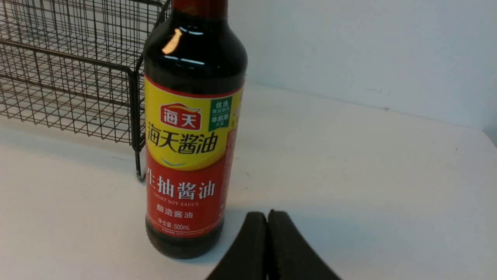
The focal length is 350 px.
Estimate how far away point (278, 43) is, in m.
0.539
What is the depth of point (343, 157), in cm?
45.1
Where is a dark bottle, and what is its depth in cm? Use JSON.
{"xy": [194, 51], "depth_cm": 18.6}
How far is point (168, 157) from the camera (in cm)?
22.9
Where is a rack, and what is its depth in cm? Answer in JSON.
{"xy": [73, 40], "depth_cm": 56.5}
